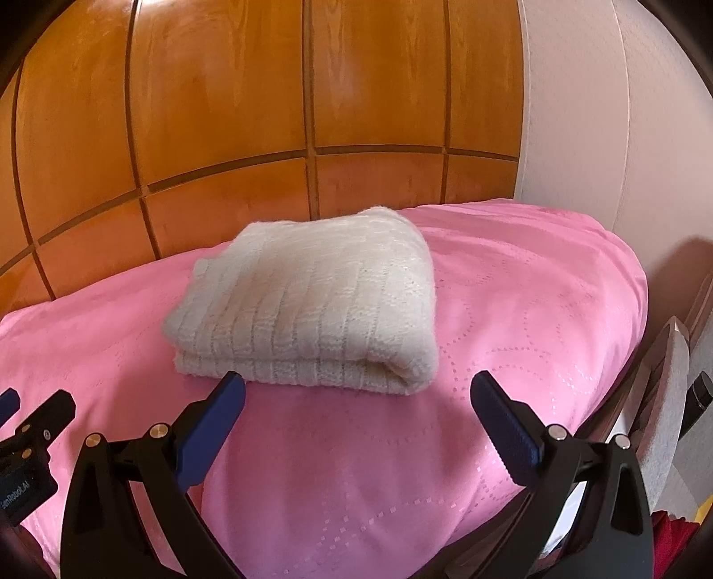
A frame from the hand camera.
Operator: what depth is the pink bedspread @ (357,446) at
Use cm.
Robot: The depth is 15.7 cm.
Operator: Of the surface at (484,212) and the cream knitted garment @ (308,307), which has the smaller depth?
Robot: The cream knitted garment @ (308,307) is closest.
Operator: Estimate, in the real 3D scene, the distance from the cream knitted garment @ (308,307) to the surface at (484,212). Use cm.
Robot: 60.9 cm or so.
